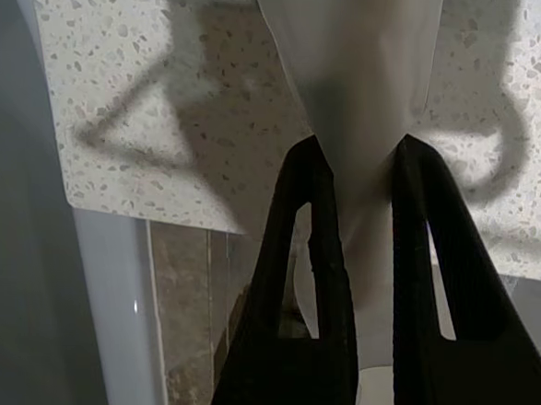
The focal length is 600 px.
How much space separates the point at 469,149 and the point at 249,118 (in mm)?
86

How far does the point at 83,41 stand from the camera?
0.23m

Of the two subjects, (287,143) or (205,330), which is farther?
(205,330)

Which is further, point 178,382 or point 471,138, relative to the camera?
point 178,382

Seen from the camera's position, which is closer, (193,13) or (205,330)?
(193,13)

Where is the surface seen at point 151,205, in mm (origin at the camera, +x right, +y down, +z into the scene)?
(-53, 1, 272)

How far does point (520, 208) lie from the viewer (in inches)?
9.07

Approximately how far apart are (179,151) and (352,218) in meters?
0.14

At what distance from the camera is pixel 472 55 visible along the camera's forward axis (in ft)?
0.67

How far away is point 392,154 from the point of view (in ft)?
0.39

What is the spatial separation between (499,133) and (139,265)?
1.564 feet

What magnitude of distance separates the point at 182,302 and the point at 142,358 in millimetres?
86

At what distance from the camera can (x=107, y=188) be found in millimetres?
272

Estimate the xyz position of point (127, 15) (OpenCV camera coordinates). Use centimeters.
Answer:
(-5.3, -7.0, 22.5)

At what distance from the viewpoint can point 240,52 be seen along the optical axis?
22.2 cm

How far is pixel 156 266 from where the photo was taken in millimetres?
650

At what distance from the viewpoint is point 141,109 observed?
0.25 meters

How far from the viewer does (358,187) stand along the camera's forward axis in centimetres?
12.2

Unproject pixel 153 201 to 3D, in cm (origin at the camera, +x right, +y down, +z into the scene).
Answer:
(-5.1, -0.1, 27.0)

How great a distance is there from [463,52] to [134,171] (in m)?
0.14

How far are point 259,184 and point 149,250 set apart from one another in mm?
404
